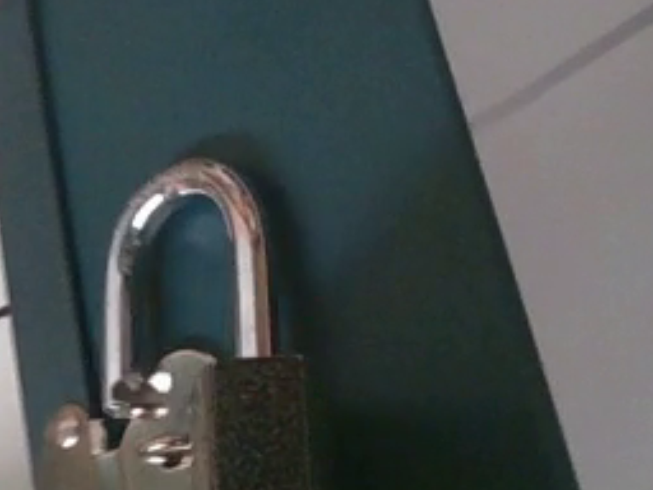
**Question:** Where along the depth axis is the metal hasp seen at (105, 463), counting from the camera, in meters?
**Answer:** ~0.116 m

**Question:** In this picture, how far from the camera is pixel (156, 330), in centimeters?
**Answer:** ~12.1 cm

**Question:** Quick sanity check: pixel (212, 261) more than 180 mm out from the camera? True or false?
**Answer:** false

